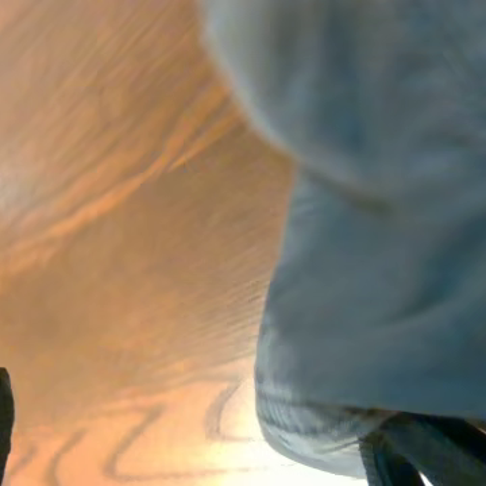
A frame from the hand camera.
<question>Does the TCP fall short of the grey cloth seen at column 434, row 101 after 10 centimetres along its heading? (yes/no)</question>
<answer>Yes.</answer>
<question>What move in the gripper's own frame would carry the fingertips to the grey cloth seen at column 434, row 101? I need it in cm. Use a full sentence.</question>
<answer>Move 15.4 centimetres to the right, 3.8 centimetres up and 20.7 centimetres forward.</answer>
